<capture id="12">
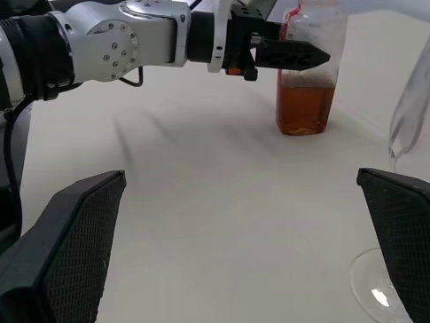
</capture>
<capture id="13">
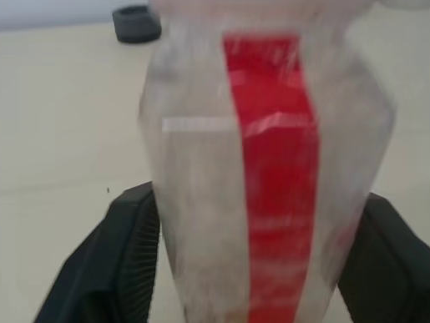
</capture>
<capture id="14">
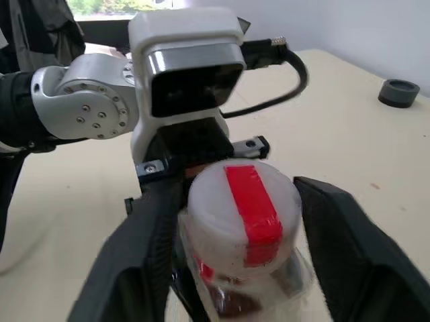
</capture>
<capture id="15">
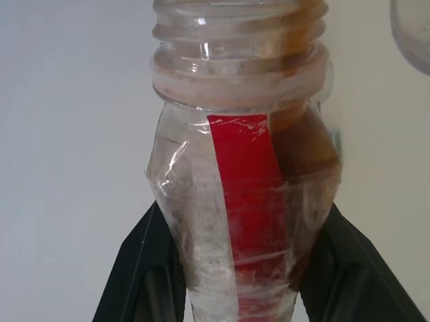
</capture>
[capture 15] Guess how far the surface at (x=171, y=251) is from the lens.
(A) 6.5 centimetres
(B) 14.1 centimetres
(A)
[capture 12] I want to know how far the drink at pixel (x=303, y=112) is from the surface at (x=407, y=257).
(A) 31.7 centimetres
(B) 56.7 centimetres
(A)
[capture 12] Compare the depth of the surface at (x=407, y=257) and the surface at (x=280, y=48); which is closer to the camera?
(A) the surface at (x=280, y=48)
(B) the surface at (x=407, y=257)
(B)
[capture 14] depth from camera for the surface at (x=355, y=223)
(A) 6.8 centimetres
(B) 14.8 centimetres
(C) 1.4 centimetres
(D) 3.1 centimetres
(A)
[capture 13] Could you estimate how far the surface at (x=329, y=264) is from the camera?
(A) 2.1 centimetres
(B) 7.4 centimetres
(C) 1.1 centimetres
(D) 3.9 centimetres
(B)
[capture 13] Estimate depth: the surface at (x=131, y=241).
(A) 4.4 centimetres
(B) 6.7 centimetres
(B)
